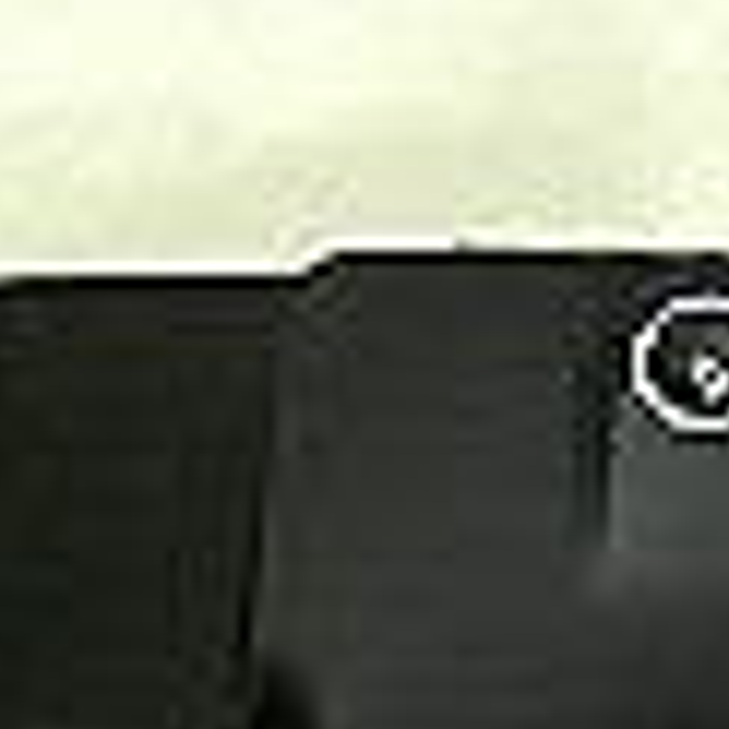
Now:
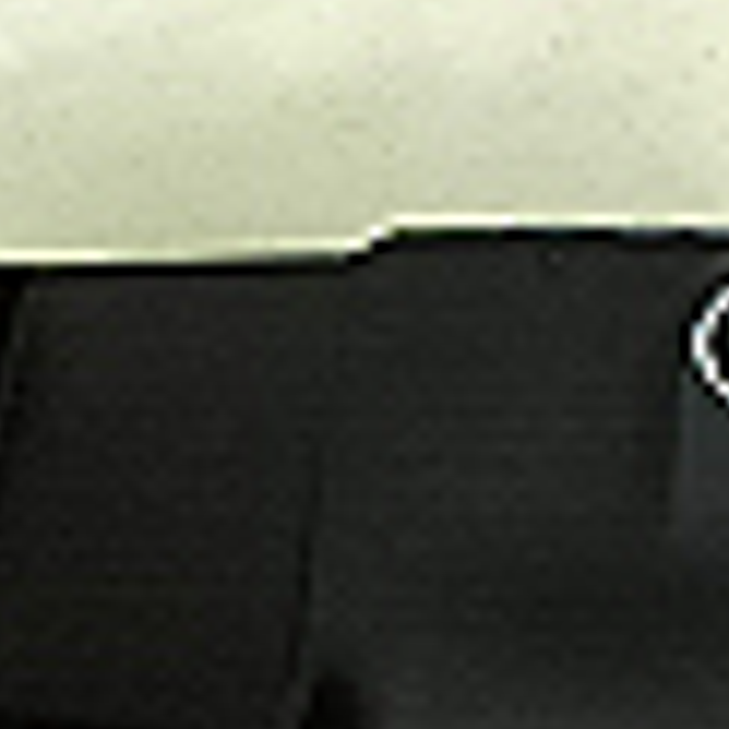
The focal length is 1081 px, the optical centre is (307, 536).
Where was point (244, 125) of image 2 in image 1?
[205, 146]
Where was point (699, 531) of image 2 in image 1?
[633, 549]
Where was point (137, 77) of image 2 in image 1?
[99, 97]
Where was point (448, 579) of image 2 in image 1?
[389, 594]
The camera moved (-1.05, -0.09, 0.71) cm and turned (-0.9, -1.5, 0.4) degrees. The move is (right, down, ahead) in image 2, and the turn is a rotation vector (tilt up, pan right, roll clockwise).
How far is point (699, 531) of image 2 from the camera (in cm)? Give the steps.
Same point in image 1: (633, 549)
Lens distortion: small
With the camera's turn undone = (633, 549) rotated by (0.9, 1.5, -0.4) degrees = (664, 530)
Parallax in x = 664 - 699 = -35 px
Pixels from centre = 664 - 307 = 357 px
Depth = (focal length · move right - pixels from centre · move ahead) / parallax = (1081 · (-1.05) - 357 · 0.71) / (-35) = (-1135.05 - 253.47) / (-35) = -1388.52 / (-35) = 39.7 cm
